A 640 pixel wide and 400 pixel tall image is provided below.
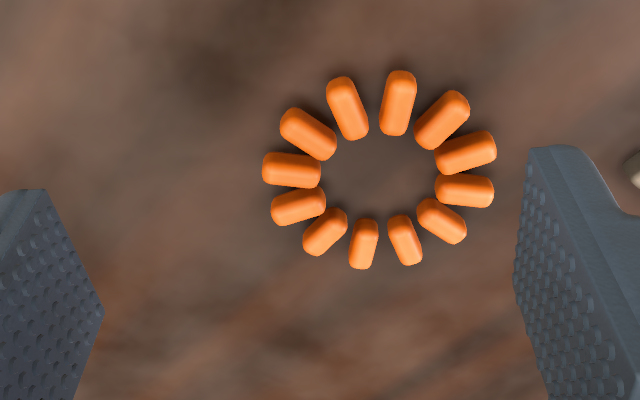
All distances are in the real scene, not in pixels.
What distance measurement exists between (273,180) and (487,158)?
63 millimetres

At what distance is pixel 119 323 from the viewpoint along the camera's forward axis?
9.40 inches

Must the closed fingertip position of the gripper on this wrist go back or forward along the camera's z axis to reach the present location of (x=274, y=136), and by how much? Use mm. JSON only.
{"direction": "forward", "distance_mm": 53}

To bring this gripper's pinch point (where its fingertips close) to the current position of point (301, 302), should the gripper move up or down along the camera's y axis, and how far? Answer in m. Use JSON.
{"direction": "down", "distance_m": 0.031}

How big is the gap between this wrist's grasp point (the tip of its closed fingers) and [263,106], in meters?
0.059

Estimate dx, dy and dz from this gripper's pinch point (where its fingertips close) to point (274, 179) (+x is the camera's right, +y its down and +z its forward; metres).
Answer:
(-0.008, -0.014, 0.051)

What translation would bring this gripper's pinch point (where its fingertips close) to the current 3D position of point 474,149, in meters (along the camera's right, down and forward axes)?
(0.050, -0.023, 0.044)

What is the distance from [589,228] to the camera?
96 millimetres

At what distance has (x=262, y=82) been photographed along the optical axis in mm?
173

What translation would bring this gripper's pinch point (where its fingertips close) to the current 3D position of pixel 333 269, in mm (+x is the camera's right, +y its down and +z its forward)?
(11, 17, 88)

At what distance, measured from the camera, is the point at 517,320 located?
9.28 inches

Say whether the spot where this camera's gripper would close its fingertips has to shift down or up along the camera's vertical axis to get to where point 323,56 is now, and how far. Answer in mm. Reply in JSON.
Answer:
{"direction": "up", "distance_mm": 48}

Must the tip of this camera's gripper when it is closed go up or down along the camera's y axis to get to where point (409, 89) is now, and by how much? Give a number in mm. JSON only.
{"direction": "up", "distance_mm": 38}

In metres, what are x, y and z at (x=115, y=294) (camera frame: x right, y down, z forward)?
(-0.077, 0.035, 0.228)

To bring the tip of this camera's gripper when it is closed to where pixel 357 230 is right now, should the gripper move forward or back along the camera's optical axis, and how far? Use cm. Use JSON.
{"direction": "forward", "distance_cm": 6.7}

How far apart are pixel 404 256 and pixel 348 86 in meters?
0.064

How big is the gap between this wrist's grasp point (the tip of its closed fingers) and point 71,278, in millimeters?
48

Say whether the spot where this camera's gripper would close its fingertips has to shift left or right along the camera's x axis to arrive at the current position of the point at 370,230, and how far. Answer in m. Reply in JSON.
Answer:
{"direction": "right", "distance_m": 0.022}

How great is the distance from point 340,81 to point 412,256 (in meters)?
0.066

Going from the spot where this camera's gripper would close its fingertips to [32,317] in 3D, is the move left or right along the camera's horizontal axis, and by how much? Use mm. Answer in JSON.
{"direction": "left", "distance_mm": 48}
